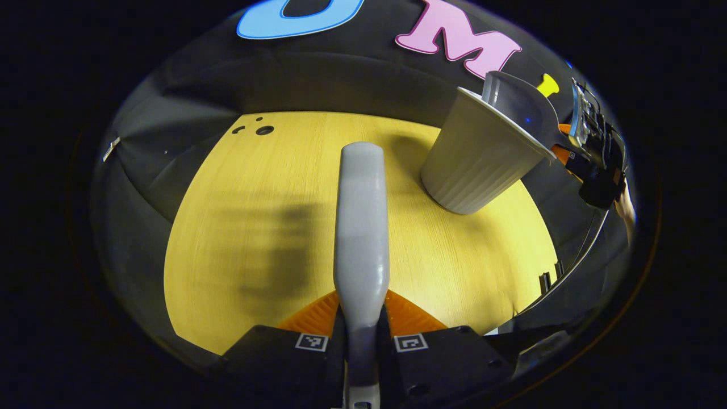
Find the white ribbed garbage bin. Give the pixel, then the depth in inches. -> (477, 159), 9.7 in
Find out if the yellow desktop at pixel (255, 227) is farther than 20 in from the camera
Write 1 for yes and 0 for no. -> 0
